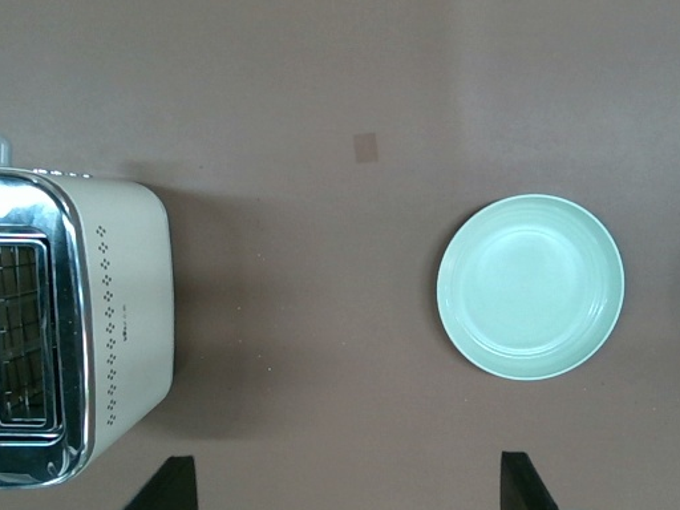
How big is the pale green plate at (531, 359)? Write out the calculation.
Real span ≈ 20.1 cm
Opposite edges: (436, 287), (624, 287)
Apparent span = 624 - 436 = 188 px
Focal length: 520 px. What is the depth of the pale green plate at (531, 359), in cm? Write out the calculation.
Distance from the camera = focal length * real span / apparent span = 520 * 20.1 / 188 = 55.6 cm
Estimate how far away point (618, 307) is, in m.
0.548
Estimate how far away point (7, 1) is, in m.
0.526
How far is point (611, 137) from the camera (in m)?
0.547
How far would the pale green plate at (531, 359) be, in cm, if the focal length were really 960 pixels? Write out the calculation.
Distance from the camera = focal length * real span / apparent span = 960 * 20.1 / 188 = 102.6 cm
